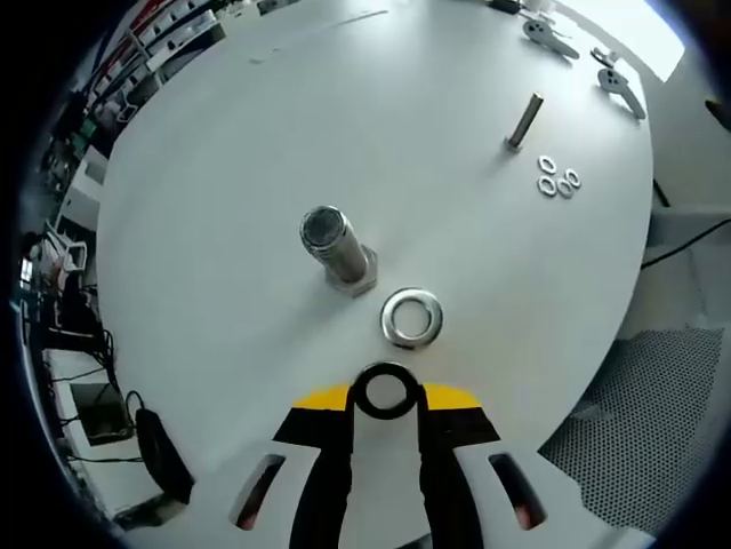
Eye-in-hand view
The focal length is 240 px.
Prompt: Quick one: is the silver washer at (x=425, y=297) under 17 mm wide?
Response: no

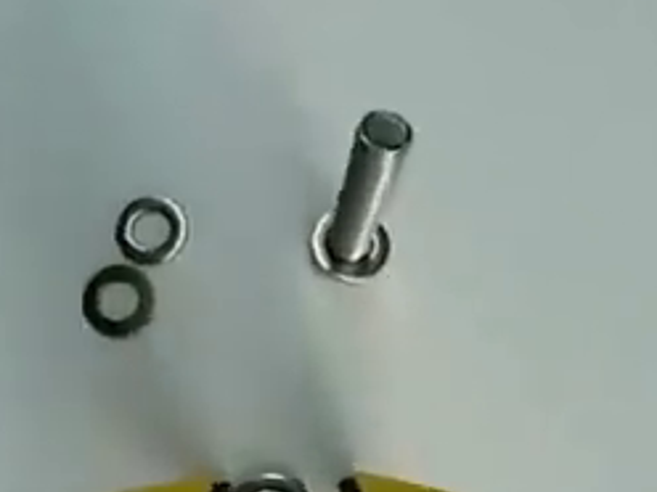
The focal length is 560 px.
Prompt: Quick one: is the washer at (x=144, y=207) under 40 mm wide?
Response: yes

